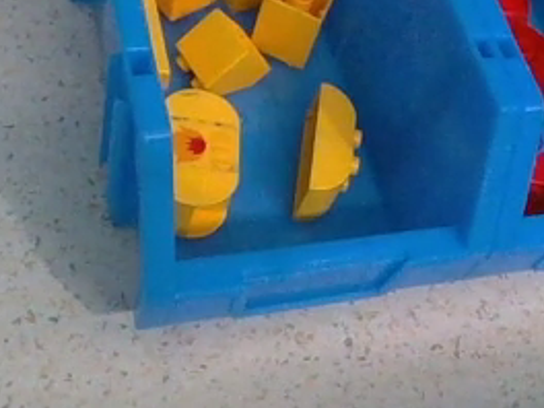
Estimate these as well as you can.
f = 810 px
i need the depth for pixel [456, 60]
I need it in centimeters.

34 cm

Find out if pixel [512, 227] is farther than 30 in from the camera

No

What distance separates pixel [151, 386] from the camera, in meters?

0.34 m

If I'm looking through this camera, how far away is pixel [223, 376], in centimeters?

35 cm

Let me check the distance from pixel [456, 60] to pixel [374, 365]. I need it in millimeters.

142 mm

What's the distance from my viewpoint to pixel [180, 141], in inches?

14 in

